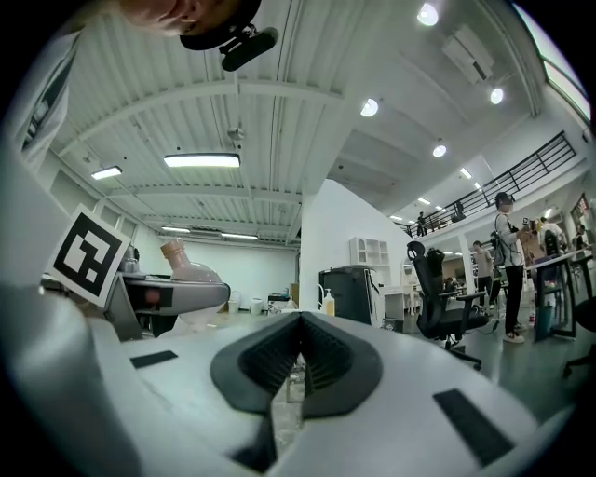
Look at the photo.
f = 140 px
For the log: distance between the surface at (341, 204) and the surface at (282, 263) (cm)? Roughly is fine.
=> 311 cm.
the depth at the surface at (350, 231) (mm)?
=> 3264 mm.
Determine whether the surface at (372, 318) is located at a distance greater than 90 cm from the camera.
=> Yep.
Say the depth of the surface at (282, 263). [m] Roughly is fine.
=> 5.32 m.
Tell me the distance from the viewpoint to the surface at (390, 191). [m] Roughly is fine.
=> 6.71 m.
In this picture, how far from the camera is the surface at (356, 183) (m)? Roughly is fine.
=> 6.65 m.
